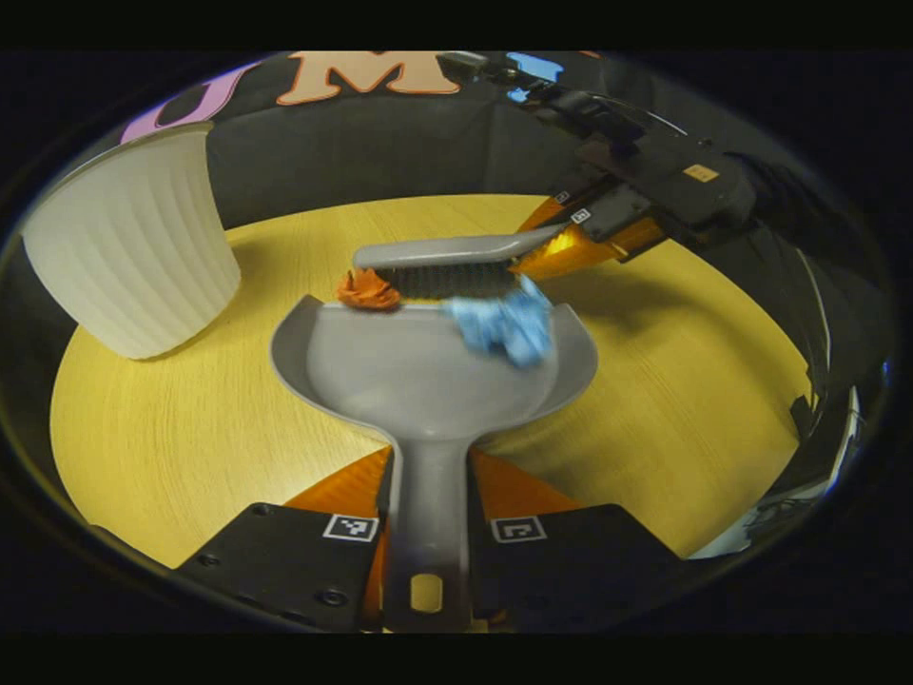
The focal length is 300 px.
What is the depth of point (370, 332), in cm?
22.1
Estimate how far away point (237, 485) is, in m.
0.137
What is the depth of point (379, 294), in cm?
22.4
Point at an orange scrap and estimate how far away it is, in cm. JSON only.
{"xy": [363, 291], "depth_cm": 22.4}
